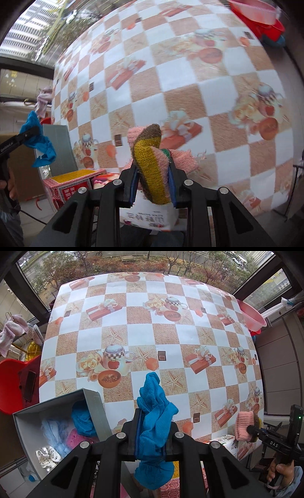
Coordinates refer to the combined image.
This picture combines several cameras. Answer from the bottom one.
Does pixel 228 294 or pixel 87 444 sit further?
pixel 228 294

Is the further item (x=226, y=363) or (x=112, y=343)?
(x=226, y=363)

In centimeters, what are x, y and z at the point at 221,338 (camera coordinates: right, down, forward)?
(22.9, -12.1, 33.7)

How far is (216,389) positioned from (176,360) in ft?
0.469

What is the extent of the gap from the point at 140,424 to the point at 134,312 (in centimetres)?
29.8

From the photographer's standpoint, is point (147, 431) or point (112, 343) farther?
point (112, 343)

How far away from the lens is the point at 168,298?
327mm

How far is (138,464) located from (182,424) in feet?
0.478

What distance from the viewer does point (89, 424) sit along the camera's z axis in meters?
0.169

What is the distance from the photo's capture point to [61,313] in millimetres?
256

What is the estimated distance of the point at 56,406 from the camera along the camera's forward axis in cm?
20.1

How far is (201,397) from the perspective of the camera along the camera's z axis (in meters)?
0.285

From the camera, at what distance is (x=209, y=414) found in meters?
0.281

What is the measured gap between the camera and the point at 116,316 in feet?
0.933

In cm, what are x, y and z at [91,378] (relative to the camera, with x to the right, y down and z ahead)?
(-13.6, 0.8, 24.8)

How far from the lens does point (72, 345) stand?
0.250m

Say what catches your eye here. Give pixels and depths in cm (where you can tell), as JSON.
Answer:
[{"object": "pale blue fabric", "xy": [52, 434], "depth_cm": 16.9}, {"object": "table", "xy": [140, 331], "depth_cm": 28.9}, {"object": "dark phone", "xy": [29, 385]}]

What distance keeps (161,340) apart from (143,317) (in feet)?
0.267
